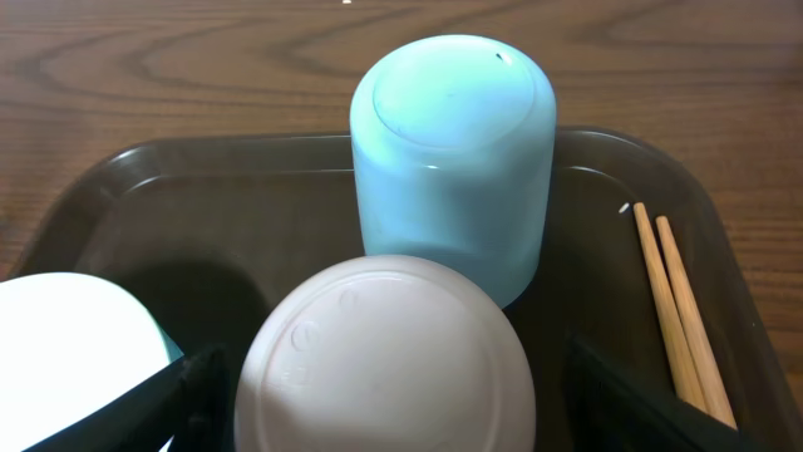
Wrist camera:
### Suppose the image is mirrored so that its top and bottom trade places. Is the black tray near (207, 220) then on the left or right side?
left

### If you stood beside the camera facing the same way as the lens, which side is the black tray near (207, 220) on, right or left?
left

